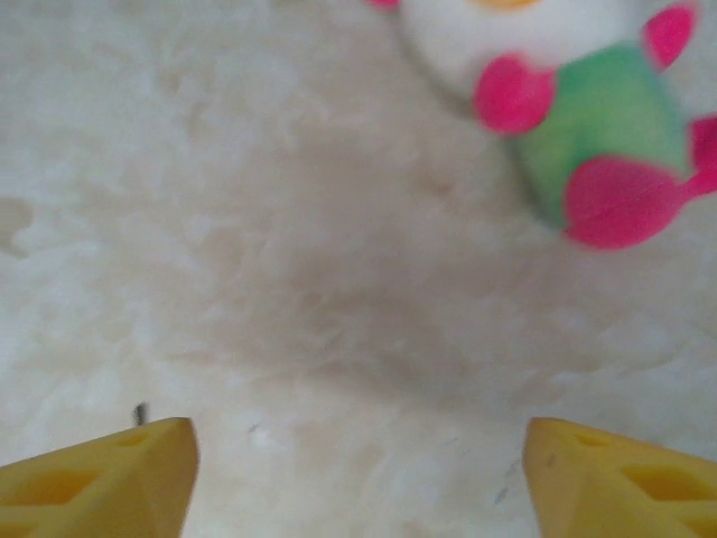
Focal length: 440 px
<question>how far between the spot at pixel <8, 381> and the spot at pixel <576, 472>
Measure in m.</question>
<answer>0.219 m.</answer>
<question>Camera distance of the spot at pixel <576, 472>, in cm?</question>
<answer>7.4 cm.</answer>
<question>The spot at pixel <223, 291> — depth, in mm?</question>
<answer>208 mm.</answer>
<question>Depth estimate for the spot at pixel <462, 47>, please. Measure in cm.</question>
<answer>20.0 cm.</answer>
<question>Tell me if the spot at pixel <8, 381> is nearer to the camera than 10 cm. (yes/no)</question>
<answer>No.</answer>
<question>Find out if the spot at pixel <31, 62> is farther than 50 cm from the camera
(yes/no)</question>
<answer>No.</answer>
